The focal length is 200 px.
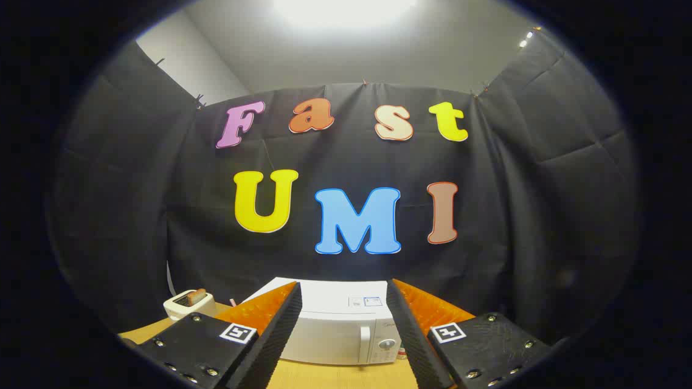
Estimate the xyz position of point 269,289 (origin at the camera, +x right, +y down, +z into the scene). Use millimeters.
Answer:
(-224, 314, 487)

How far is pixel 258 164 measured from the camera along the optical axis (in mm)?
809

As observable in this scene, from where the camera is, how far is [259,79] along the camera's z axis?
82.41 inches

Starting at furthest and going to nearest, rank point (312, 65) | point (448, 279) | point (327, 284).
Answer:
point (312, 65) → point (448, 279) → point (327, 284)

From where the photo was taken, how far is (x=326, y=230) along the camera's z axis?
28.56 inches

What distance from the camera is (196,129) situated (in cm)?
87.2

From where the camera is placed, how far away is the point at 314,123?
2.817 feet

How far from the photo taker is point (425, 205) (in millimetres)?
736

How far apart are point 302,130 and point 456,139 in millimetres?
719

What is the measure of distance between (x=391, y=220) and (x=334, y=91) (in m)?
0.80

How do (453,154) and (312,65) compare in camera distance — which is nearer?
(453,154)

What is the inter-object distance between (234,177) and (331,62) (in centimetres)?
211.1

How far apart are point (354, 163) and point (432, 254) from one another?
51.9cm

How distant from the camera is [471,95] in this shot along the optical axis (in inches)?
35.38

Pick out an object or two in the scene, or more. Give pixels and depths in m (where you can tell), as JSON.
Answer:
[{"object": "small white container", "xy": [188, 303]}, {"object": "wooden table", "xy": [329, 388]}, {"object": "microwave", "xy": [342, 327], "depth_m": 0.343}]

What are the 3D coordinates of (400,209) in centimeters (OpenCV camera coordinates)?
(20.6, 6.3, 73.3)

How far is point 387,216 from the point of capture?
72.5 cm
